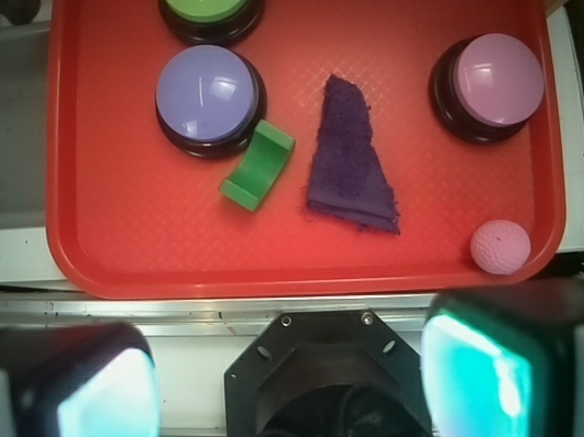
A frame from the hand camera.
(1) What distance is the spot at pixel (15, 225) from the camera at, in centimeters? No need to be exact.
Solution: 28 centimeters
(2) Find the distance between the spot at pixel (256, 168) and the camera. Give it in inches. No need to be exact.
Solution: 11 inches
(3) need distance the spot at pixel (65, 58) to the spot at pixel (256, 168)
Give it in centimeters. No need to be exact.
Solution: 18 centimeters
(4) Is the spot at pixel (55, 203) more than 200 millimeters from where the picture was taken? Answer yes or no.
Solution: yes
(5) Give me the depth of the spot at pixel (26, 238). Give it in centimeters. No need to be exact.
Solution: 28 centimeters
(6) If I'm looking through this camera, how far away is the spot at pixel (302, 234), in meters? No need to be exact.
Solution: 0.29 meters
